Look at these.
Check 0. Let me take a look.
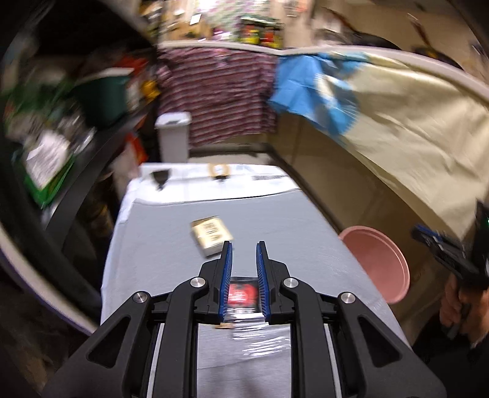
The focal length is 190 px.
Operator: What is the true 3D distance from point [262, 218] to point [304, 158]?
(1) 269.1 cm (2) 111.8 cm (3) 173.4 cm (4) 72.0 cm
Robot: (4)
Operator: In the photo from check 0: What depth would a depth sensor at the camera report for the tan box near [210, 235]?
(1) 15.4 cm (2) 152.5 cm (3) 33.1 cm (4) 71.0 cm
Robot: (3)
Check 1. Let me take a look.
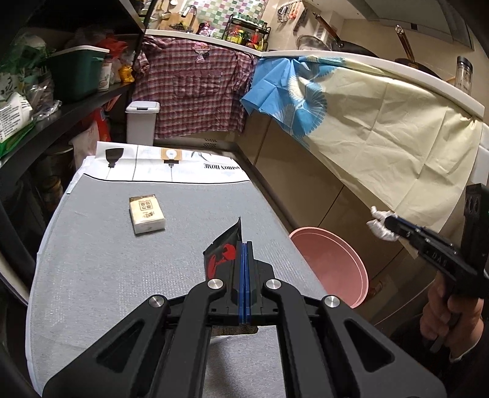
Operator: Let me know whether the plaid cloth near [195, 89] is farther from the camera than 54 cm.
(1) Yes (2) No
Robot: (1)
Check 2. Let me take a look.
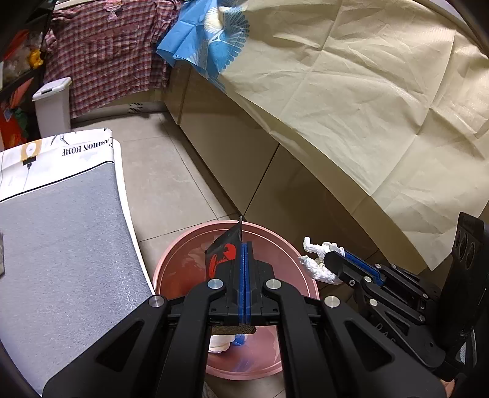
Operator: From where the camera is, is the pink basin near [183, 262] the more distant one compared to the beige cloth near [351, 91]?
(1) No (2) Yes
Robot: (2)
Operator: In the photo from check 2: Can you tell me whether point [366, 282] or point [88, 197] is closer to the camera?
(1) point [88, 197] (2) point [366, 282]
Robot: (2)
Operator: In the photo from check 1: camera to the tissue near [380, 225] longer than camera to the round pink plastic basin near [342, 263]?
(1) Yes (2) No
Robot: (2)
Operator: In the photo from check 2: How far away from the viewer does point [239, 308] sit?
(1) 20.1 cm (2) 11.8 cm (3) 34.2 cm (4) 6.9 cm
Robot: (4)
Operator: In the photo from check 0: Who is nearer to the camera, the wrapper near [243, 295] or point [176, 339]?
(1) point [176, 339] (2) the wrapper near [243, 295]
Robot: (1)
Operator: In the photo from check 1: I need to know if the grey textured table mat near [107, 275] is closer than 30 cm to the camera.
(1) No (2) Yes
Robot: (2)
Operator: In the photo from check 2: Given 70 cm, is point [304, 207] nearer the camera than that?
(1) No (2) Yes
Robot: (2)
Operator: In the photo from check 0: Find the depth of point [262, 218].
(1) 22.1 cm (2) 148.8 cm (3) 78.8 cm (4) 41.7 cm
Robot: (4)
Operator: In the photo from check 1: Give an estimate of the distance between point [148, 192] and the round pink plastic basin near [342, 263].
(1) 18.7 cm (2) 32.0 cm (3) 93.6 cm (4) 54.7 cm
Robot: (4)
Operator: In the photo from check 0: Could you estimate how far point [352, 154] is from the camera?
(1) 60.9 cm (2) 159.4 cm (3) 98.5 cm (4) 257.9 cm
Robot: (1)
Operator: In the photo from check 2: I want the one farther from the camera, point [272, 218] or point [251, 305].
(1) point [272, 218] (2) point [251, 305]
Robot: (1)
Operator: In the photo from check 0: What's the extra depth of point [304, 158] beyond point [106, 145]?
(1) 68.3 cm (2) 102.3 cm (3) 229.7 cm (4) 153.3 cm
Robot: (1)
